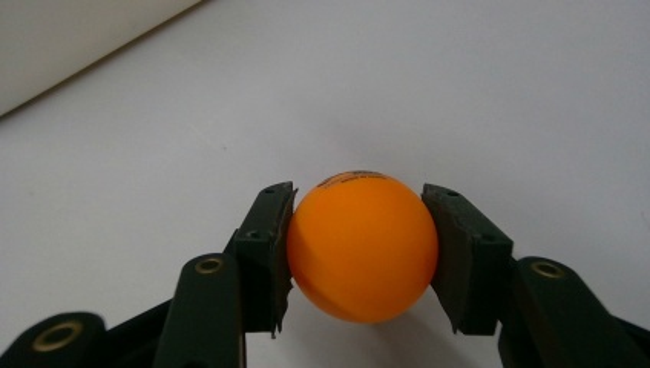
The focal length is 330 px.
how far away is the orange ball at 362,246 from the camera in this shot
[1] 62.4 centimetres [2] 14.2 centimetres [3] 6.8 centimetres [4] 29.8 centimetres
3
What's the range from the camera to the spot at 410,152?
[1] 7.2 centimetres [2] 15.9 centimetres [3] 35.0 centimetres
2
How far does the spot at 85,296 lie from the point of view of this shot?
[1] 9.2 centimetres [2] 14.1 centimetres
2
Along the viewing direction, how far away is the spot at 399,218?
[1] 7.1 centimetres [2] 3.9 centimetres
1
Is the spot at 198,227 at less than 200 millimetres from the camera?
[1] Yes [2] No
1
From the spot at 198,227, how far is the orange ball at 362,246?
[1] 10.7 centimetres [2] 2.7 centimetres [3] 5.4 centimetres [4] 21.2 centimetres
1
